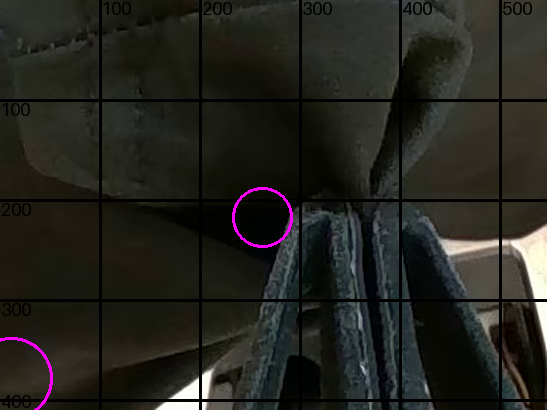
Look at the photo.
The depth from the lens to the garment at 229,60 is 13 cm.
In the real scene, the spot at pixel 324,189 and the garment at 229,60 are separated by 2 cm, point to point.
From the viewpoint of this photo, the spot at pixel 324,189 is 13 cm away.
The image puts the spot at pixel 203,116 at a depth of 13 cm.
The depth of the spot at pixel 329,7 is 12 cm.
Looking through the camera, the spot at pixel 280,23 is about 12 cm away.
